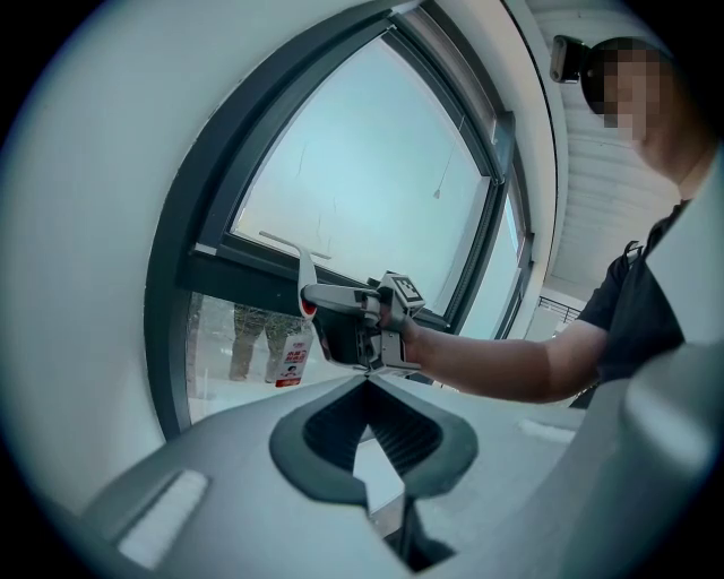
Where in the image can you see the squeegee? (302, 283)
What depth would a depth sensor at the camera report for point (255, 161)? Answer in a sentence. The distance from the camera to point (255, 161) is 18.5 cm.
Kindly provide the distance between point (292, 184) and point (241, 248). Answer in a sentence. The real-world distance between point (292, 184) and point (241, 248) is approximately 16.3 cm.
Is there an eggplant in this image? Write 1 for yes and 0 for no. 0
